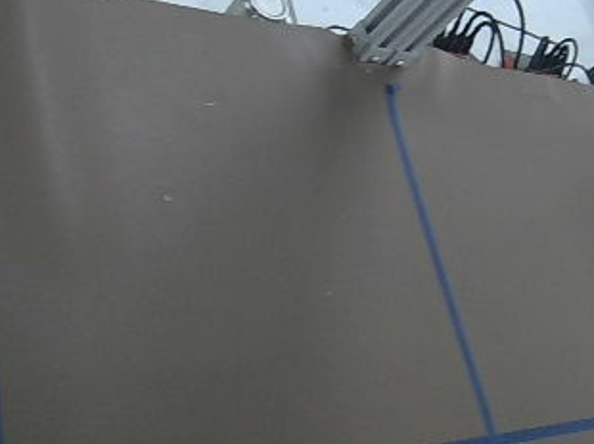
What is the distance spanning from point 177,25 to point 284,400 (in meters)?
0.323

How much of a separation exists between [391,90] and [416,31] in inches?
2.48

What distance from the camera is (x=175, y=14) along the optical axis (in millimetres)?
749

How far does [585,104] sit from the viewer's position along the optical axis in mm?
1049

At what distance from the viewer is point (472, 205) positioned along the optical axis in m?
0.850

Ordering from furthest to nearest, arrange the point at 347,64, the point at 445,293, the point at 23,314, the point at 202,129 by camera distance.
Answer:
the point at 347,64 → the point at 445,293 → the point at 202,129 → the point at 23,314

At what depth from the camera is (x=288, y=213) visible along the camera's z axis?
0.716 meters

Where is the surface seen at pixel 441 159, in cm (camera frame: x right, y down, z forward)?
(13.9, -6.0, 85.5)

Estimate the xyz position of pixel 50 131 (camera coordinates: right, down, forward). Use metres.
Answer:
(-0.172, -0.064, 0.631)

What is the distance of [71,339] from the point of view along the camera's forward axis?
0.567 m

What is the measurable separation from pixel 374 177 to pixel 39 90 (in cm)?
29.8

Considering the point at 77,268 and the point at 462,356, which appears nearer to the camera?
the point at 77,268

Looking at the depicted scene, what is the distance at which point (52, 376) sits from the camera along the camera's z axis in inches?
21.65

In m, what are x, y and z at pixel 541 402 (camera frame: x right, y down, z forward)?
(0.216, 0.160, 0.778)

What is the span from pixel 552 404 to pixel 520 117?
1.080 feet

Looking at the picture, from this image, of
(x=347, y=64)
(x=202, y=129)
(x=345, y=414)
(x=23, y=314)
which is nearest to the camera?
(x=23, y=314)

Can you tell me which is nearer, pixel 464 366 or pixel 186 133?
pixel 186 133

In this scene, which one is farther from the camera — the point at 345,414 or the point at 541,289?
the point at 541,289

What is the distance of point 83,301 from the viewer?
0.584 meters

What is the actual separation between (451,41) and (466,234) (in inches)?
13.28

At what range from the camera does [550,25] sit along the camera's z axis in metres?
1.306

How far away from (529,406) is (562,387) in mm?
54

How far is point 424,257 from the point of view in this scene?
2.558 feet
